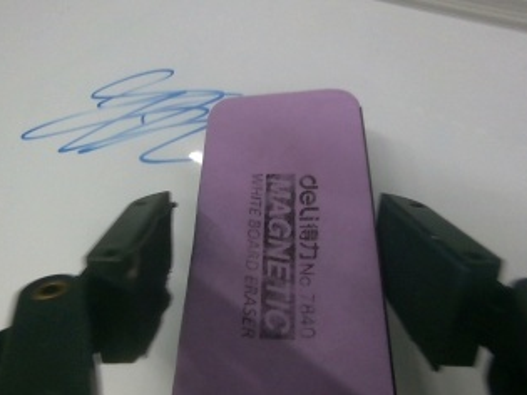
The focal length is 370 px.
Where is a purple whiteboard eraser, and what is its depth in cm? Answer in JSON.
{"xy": [283, 340], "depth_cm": 7.7}
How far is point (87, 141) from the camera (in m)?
0.168
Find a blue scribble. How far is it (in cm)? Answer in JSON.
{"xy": [134, 112], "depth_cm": 17.0}
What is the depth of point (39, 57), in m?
0.205
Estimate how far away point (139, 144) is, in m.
0.161
